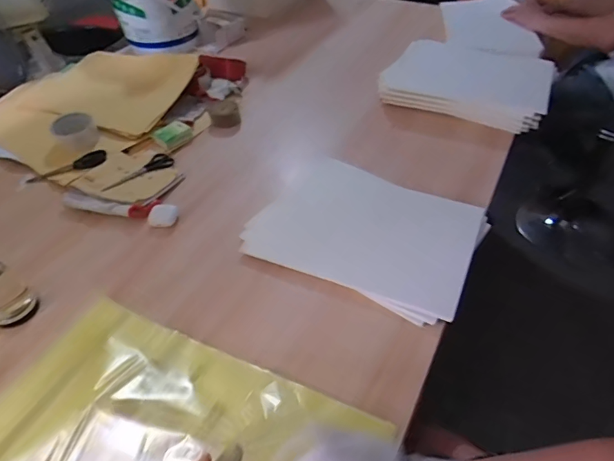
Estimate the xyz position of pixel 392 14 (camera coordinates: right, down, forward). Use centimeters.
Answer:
(29.1, -73.1, 146.2)

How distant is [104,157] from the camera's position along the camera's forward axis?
976mm

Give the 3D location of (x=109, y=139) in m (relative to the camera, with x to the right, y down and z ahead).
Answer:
(-0.438, -0.204, 1.024)

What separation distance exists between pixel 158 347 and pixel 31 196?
50.7 cm

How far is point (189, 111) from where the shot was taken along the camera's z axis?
110.1 centimetres

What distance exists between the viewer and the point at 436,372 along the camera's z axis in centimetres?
171.8

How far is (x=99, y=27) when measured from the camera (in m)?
2.109

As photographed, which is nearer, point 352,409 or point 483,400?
point 352,409

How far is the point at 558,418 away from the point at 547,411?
4.0cm

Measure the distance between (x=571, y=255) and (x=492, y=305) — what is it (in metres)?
0.350

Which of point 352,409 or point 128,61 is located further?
point 128,61

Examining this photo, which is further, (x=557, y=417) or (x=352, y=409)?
(x=557, y=417)

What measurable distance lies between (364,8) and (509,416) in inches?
62.92

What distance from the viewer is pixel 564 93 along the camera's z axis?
46.11 inches

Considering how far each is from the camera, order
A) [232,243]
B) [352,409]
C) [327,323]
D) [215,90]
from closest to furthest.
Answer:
[352,409]
[327,323]
[232,243]
[215,90]

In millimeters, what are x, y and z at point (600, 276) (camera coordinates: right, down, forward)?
(1093, 169, 1537)

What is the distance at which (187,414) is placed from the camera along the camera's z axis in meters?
0.553

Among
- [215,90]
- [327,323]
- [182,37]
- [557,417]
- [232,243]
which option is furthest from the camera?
[557,417]

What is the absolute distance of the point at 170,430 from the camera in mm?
528

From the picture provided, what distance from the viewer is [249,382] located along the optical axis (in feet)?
1.852

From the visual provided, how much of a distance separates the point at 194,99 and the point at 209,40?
1.132 ft

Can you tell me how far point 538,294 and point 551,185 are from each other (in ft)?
1.655

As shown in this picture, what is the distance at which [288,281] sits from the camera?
720 mm
